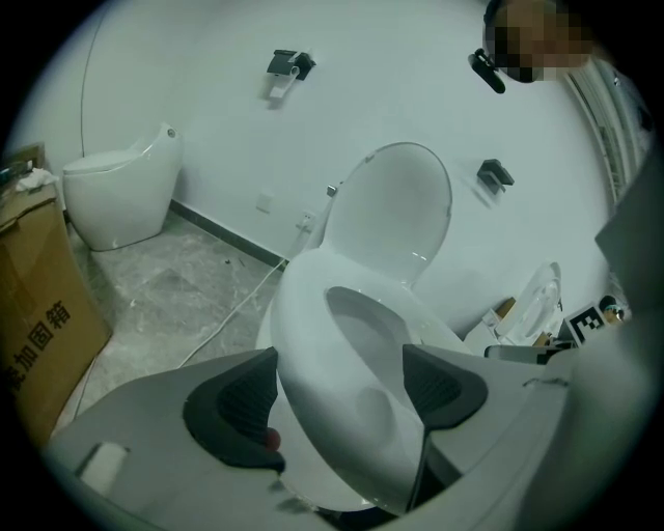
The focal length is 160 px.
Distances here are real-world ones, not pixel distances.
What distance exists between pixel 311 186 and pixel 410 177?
0.459 m

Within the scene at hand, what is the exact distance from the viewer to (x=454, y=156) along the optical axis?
530 millimetres

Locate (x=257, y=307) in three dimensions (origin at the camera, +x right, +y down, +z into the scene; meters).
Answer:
(-0.342, 0.186, 0.635)

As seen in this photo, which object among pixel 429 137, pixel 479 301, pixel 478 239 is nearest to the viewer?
pixel 429 137

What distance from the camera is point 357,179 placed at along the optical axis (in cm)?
38.8

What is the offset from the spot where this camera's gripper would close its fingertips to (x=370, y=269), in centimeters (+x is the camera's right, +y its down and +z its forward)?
(9.5, -4.2, 33.5)

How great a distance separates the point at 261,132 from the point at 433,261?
3.640 feet

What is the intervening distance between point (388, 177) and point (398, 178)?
0.100 ft

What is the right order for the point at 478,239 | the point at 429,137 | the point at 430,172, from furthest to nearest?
the point at 478,239, the point at 429,137, the point at 430,172

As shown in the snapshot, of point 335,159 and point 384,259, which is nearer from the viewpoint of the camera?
point 384,259

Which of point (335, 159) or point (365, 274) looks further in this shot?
point (335, 159)

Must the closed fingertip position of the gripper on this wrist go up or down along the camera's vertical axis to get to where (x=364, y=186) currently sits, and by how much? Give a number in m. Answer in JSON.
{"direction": "up", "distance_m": 0.268}

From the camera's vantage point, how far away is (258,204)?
0.750 meters

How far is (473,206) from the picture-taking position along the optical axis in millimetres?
613

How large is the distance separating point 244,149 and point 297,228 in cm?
50.9

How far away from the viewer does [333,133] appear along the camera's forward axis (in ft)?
1.865

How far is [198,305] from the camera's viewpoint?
491 mm

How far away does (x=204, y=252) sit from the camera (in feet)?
2.339

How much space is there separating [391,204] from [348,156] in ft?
1.274

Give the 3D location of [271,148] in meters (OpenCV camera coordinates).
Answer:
(-0.309, -0.563, 0.619)

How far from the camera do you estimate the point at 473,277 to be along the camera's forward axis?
30.52 inches

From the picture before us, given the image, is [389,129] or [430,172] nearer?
[430,172]

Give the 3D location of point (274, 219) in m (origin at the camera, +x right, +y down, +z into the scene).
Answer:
(-0.322, -0.244, 0.776)

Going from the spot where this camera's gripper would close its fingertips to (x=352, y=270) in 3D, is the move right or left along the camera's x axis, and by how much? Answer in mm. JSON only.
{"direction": "right", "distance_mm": 36}

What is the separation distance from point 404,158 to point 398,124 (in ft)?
1.158

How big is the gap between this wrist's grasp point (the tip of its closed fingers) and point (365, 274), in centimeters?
32.6

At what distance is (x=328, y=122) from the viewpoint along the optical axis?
548mm
